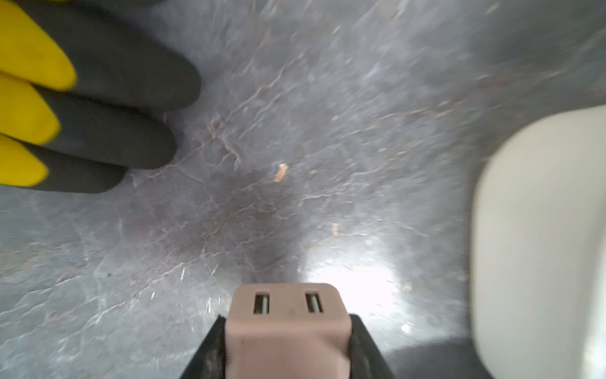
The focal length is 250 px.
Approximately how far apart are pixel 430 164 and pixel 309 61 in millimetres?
77

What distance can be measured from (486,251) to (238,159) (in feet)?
0.429

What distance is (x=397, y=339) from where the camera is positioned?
5.84 inches

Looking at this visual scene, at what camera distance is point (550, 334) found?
10.0cm

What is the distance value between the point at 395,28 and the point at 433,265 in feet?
0.375

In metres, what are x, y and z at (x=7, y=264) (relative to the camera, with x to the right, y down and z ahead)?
(-0.142, 0.034, 0.109)

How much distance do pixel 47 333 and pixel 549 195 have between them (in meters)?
0.233

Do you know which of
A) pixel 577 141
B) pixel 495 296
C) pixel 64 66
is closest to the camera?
pixel 64 66

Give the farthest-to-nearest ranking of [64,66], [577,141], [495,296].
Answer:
[495,296] → [577,141] → [64,66]

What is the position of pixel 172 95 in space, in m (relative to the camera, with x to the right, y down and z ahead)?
(-0.051, -0.034, 0.095)

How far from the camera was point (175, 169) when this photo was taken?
115 mm

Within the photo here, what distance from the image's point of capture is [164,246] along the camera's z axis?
0.394ft

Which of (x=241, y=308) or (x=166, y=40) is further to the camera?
(x=166, y=40)

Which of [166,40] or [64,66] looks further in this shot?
[166,40]

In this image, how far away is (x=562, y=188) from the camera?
98 millimetres

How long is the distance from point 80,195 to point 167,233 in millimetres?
42

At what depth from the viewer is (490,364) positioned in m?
0.141

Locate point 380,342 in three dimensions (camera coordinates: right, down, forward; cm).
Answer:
(4.4, 8.2, 14.7)

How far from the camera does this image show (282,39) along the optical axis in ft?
0.376

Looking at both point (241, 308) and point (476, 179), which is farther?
point (476, 179)

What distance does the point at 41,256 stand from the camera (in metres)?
0.111

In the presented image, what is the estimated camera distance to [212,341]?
3.15 inches

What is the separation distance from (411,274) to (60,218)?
0.179 m
